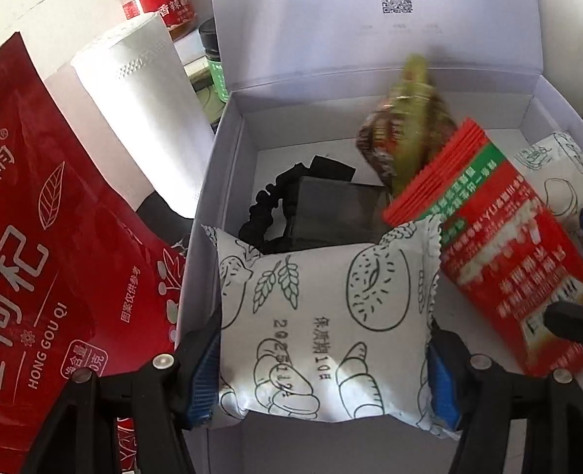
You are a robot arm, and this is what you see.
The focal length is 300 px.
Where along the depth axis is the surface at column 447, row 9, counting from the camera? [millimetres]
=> 127 mm or so.
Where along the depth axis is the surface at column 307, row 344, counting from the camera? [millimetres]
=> 76 mm or so.
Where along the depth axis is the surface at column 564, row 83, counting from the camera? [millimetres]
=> 143 mm or so.
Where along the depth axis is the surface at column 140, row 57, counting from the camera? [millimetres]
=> 106 mm or so.
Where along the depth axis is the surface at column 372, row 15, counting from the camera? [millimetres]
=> 138 mm or so.
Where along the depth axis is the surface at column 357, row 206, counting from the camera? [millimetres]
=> 134 mm or so.
